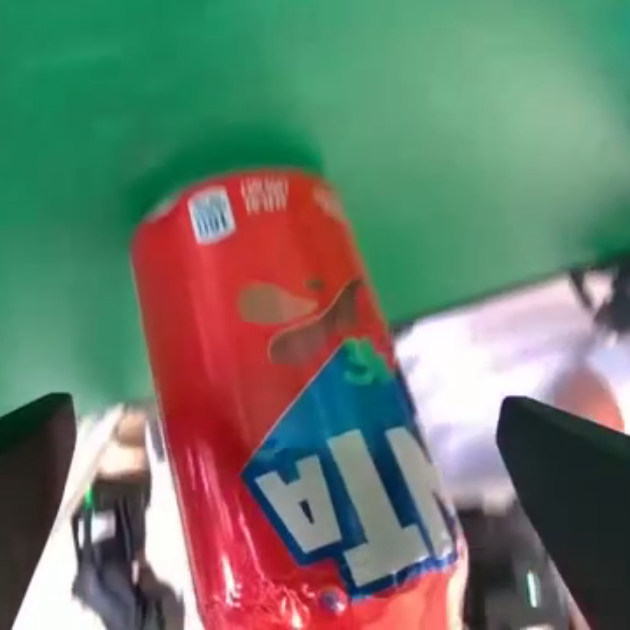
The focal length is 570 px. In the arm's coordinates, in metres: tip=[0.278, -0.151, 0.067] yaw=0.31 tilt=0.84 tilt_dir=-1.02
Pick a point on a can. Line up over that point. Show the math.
Can: at (284, 394)
Spot straight below the gripper: (201, 128)
Offset right in the image ≈ 0.002 m
Offset up in the image ≈ -0.015 m
Image right, in the arm's axes = (cos(yaw), sin(yaw)) = (cos(0.31), sin(0.31)) = (0.952, 0.305)
Image up, in the arm's axes = (-sin(yaw), cos(yaw)) = (-0.305, 0.952)
Move = offset right * image right + offset up * image up = 0.002 * (0.952, 0.305) + (-0.015) * (-0.305, 0.952) = (0.006, -0.014) m
Goal = tip + move = (0.278, -0.151) + (0.006, -0.014) = (0.284, -0.165) m
Length of the move = sqrt(0.006^2 + (-0.014)^2) = 0.015 m
Lined up already (within 0.02 m)? 0.015 < 0.02, so yes
